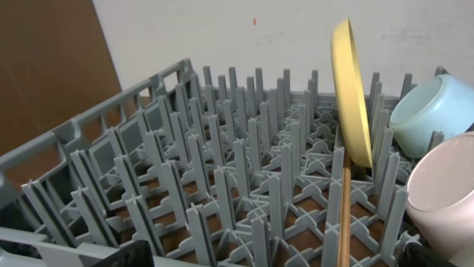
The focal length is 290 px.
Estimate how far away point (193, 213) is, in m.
0.219
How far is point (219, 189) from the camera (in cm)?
27.6
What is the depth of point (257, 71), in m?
0.557
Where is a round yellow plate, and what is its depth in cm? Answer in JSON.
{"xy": [348, 84], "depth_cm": 27.9}
